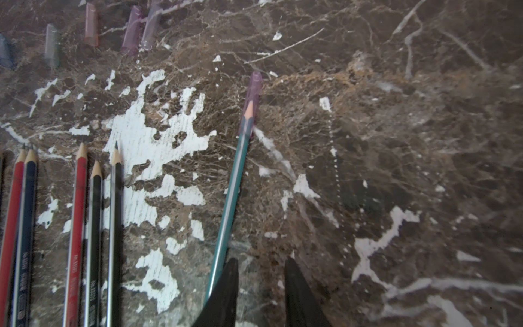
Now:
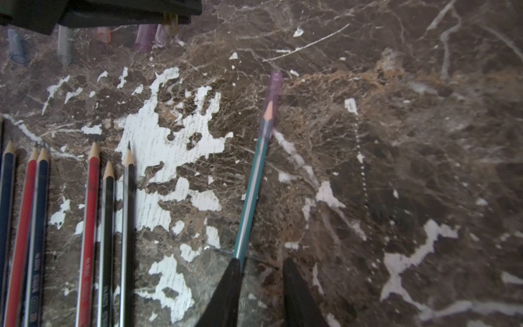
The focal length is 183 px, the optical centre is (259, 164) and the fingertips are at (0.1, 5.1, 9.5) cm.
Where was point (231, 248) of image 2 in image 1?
[215, 240]
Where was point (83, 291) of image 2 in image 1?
[71, 287]
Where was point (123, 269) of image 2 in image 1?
[111, 264]
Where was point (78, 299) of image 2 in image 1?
[66, 295]
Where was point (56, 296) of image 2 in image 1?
[44, 293]
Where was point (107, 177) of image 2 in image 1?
[94, 176]
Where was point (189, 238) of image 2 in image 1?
[174, 232]
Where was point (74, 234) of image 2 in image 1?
[62, 232]
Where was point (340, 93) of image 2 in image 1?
[315, 92]
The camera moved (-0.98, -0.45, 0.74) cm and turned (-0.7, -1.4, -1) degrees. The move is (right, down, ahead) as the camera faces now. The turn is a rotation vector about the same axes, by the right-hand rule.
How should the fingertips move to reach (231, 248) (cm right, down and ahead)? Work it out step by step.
Same point in image 1: (215, 240)
Lens distortion: small
Without the rotation = (215, 240) rotated by (0.7, 1.4, 1) degrees = (219, 236)
Parallax in x = 219 - 231 = -12 px
Pixels from centre = 219 - 259 = -40 px
Depth = (focal length * move right - pixels from centre * move ahead) / parallax = (183 * (-0.98) - (-40) * 0.74) / (-12) = (-179.34 - (-29.6)) / (-12) = -149.74 / (-12) = 12.5 cm
Right of the camera ≈ -1.9 cm
Down from the camera ≈ 5.3 cm
Offset = (right, down, depth) - fingertips = (-1.9, 5.3, 12.5) - (0.1, 5.1, 9.5) = (-2.0, 0.2, 3.0) cm
Between the fingers? no
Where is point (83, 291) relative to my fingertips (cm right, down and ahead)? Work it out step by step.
Same point in image 1: (71, 287)
Lens distortion: small
Without the rotation = (71, 287) rotated by (0.7, 1.4, 1) degrees = (79, 278)
Parallax in y = 278 - 291 = -13 px
Pixels from centre = 278 - 164 = 114 px
Depth = (focal length * move down - pixels from centre * move ahead) / parallax = (183 * (-0.45) - 114 * 0.74) / (-13) = (-82.35 - 84.36) / (-13) = -166.71 / (-13) = 12.8 cm
Right of the camera ≈ -12.3 cm
Down from the camera ≈ 8.3 cm
Offset = (right, down, depth) - fingertips = (-12.3, 8.3, 12.8) - (0.1, 5.1, 9.5) = (-12.4, 3.2, 3.3) cm
Between the fingers? no
